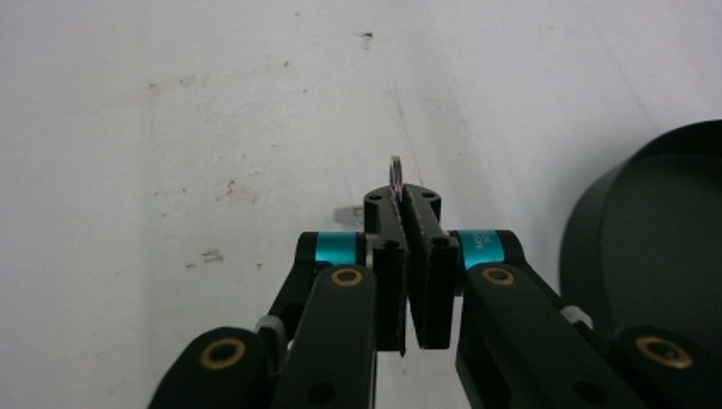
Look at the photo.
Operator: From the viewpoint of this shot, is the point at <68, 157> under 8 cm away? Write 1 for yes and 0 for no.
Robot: 0
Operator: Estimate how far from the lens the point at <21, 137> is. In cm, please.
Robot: 17.8 cm.
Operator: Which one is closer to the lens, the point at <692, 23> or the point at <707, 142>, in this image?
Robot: I'd say the point at <707, 142>.
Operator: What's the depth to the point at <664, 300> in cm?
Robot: Maybe 16.1 cm.
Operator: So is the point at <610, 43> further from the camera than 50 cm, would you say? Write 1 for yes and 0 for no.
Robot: 0
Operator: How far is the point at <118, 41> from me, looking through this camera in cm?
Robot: The depth is 20.1 cm.
